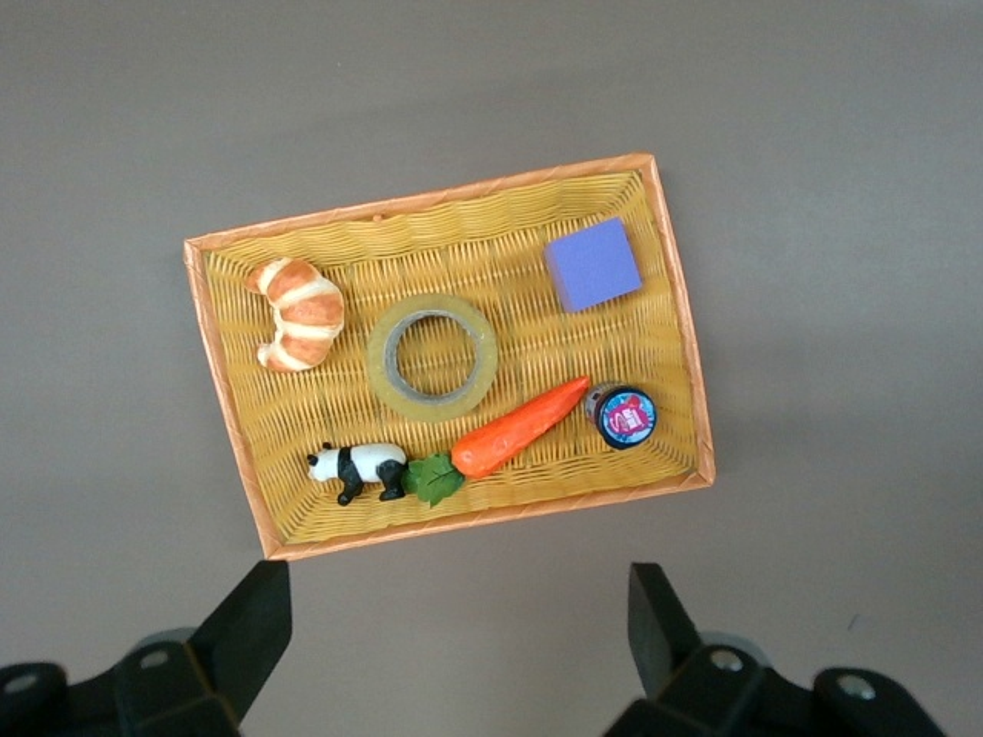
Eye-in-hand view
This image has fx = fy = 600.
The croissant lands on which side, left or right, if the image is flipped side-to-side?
Right
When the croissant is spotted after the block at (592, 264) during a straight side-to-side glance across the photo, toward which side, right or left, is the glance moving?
Left
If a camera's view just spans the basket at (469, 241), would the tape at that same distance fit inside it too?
Yes
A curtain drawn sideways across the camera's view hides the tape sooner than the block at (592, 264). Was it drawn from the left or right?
Left
